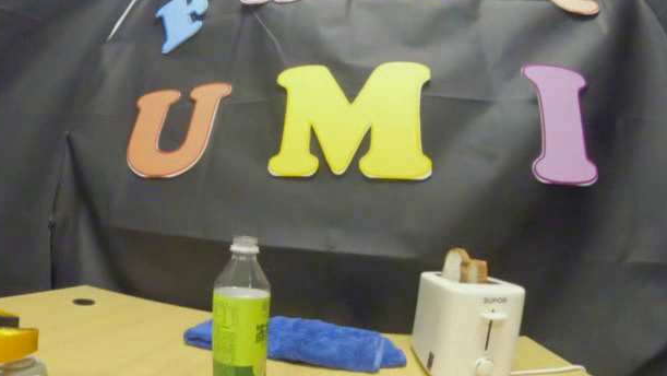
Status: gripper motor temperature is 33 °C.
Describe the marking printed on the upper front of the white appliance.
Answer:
It has the word SUPOR printed in dark capital letters.
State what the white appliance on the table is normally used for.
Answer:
It is normally used for toasting slices of bread.
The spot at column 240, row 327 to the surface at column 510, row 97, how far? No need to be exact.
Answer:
~28 inches
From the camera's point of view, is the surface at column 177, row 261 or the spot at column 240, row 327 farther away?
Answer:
the surface at column 177, row 261
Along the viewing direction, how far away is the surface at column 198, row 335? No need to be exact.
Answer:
~20 inches
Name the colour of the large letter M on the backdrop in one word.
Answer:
Yellow
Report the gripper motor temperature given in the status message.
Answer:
The gripper motor temperature is 33 °C.
